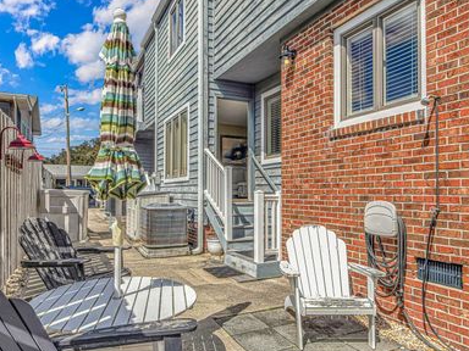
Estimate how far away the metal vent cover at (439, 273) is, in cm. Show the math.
Endpoints: (416, 269), (462, 277)
True size ≈ 37.8 cm
Size in the image = sqrt((462 - 416)^2 + (277 - 269)^2) = 47 px
Focal length ≈ 360 px
Distance = focal length * true size / size in the image = 360 * 37.8 / 47 = 289.5 cm
